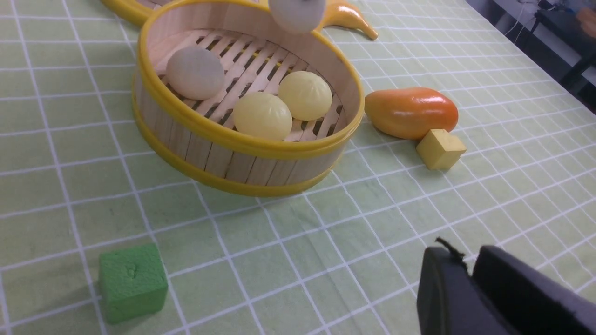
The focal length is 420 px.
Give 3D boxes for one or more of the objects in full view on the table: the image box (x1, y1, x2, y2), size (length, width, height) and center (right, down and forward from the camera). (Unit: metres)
green block: [99, 243, 168, 324], [0.036, 0.036, 0.033], [-0.109, 0.077, 0.273] m

